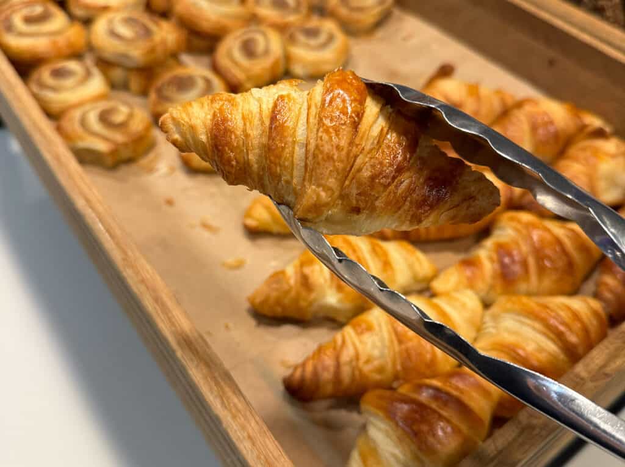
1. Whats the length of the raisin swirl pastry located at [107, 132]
Roughly 0.063 meters at its longest.
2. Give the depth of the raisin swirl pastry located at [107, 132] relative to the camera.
Around 0.574 meters.
